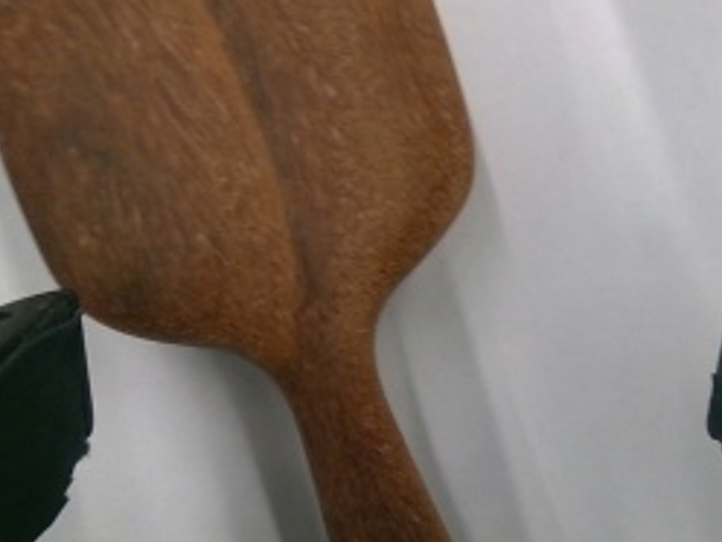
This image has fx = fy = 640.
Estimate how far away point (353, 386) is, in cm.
10.3
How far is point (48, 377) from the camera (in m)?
0.08
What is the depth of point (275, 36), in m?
0.10
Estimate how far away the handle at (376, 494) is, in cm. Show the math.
True span ≈ 1.7 cm
Edge pixels: (325, 517), (419, 476)
Apparent span = √((419 − 325)² + (517 − 476)²) = 103 px
Distance = focal length × true span ÷ apparent span = 640 × 1.7 ÷ 103 = 10.6 cm
